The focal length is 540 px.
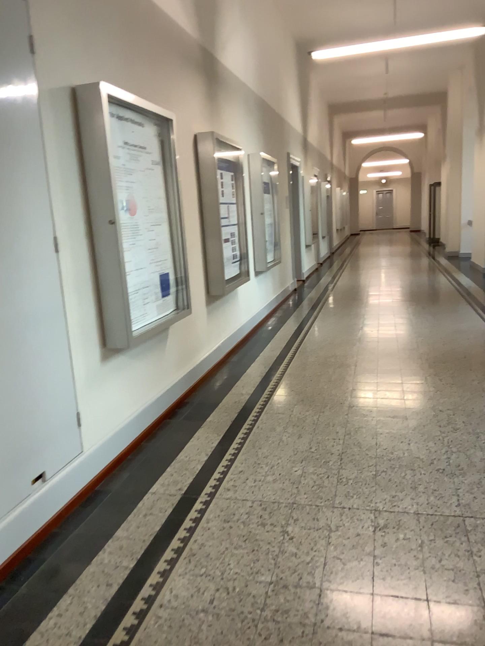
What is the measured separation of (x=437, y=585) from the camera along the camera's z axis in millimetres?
2078

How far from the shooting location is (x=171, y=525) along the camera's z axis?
260cm

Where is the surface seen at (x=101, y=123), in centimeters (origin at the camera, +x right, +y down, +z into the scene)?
(-79, -109, 295)

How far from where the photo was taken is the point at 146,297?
3596 millimetres

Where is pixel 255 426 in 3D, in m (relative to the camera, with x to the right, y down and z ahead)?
(0.08, 0.73, 3.72)

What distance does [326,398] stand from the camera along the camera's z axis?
4164mm

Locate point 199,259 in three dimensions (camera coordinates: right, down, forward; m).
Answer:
(-0.38, -0.54, 4.70)

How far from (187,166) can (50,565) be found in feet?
10.6

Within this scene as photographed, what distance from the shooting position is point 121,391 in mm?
3406

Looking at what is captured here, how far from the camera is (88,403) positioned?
3.03 metres

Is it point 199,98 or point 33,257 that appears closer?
point 33,257

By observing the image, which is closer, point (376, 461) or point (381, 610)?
point (381, 610)

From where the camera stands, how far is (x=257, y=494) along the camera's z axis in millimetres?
2824

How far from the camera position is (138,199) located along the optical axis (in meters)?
3.50

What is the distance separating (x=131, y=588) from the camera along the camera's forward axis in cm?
217

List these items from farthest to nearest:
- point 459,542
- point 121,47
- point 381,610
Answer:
point 121,47 > point 459,542 > point 381,610

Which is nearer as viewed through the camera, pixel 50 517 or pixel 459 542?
pixel 459 542

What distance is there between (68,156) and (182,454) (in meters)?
1.87

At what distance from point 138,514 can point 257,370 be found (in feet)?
7.96

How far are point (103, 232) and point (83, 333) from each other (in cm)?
59

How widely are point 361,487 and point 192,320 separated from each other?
2158 millimetres

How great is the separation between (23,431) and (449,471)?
7.25 feet

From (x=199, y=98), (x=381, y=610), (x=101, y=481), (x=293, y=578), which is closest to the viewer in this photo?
(x=381, y=610)
